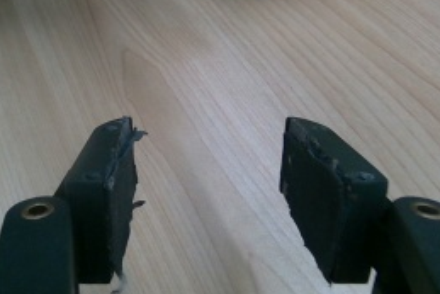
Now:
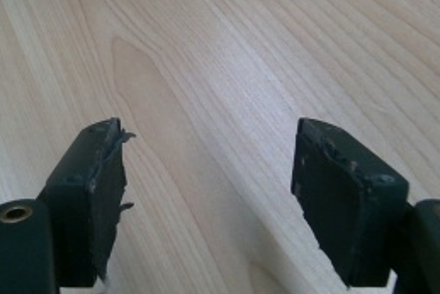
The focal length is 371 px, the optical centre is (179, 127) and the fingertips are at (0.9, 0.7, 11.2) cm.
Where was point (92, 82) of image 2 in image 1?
[102, 88]
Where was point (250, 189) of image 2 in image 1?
[249, 188]
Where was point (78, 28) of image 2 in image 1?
[90, 39]
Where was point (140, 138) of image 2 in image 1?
[147, 139]
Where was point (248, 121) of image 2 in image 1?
[248, 128]
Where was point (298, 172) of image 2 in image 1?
[285, 171]
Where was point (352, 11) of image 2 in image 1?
[339, 38]
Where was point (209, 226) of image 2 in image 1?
[211, 221]
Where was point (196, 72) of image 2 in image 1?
[200, 83]
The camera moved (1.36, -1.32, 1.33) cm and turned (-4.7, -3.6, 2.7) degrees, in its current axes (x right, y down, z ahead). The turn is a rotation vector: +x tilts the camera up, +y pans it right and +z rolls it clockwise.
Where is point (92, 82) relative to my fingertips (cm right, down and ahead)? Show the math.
Same point in image 1: (102, 88)
Lens distortion: small
Corrected for the turn = (102, 88) rotated by (4.7, 3.6, -2.7) degrees = (123, 61)
Shift in x = 123 - 92 = 31 px
Pixels from centre = 123 - 179 = -56 px
Depth = (focal length · move right - pixels from centre · move ahead) / shift = (371 · 1.36 - (-56) · 1.33) / 31 = (504.56 - (-74.48)) / 31 = 579.04 / 31 = 18.7 cm
Right of the camera = (x - centre x) · depth / focal length = (92 - 179) · 18.7 / 371 = -4.4 cm
Down from the camera = (y - centre y) · depth / focal length = (82 - 127) · 18.7 / 371 = -2.3 cm
From the fingertips = (right, down, depth) - fingertips = (-4.4, -2.3, 18.7) - (0.9, 0.7, 11.2) = (-5.3, -3.0, 7.5) cm
Between the fingers? no
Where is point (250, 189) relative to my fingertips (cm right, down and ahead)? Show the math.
Same point in image 1: (249, 188)
Lens distortion: small
Corrected for the turn = (249, 188) rotated by (4.7, 3.6, -2.7) degrees = (275, 154)
Shift in y = 154 - 189 = -35 px
Pixels from centre = 154 - 127 = 27 px
Depth = (focal length · move down - pixels from centre · move ahead) / shift = (371 · (-1.32) - 27 · 1.33) / (-35) = (-489.72 - 35.91) / (-35) = -525.63 / (-35) = 15.0 cm
Right of the camera = (x - centre x) · depth / focal length = (250 - 179) · 15.0 / 371 = 2.9 cm
Down from the camera = (y - centre y) · depth / focal length = (189 - 127) · 15.0 / 371 = 2.5 cm
From the fingertips = (right, down, depth) - fingertips = (2.9, 2.5, 15.0) - (0.9, 0.7, 11.2) = (2.0, 1.8, 3.8) cm
Between the fingers? no
